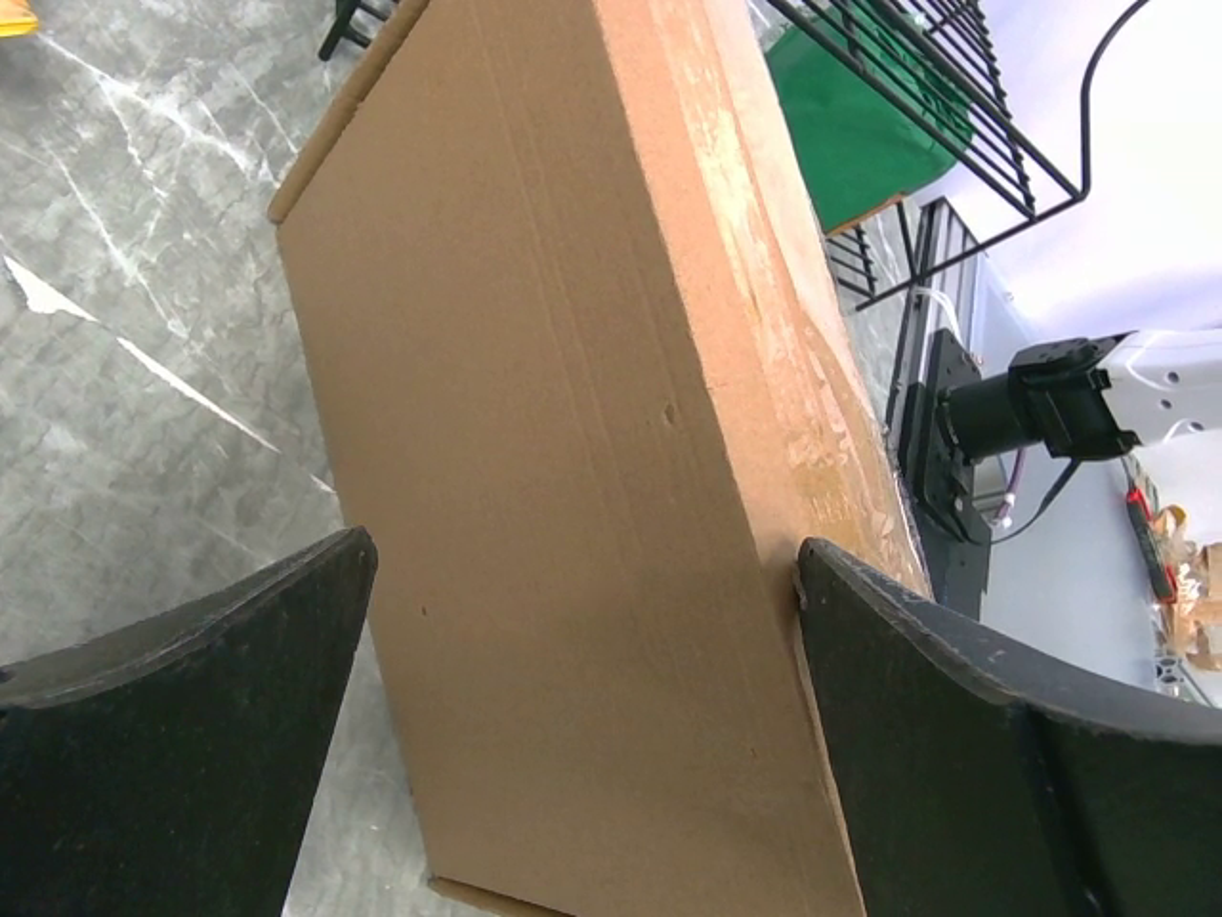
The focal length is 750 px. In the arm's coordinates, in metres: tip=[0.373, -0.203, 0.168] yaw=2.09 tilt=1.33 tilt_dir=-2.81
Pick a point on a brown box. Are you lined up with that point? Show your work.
Brown box: pixel (592, 400)
Spot straight below the gripper: (323, 640)
Offset right in the image ≈ 0.006 m
Offset up in the image ≈ 0.038 m
Image right, in the arm's axes = (cos(yaw), sin(yaw)) = (cos(2.09), sin(2.09)) = (-0.496, 0.868)
Image up, in the arm's axes = (-sin(yaw), cos(yaw)) = (-0.868, -0.496)
Move = offset right × image right + offset up × image up = 0.006 × (-0.496, 0.868) + 0.038 × (-0.868, -0.496) = (-0.036, -0.014) m
New position = tip + move = (0.373, -0.203) + (-0.036, -0.014) = (0.337, -0.217) m
Distance to move = √((-0.036)² + (-0.014)²) = 0.039 m
Lined up (within 0.02 m)? 0.039 ≥ 0.02, so no
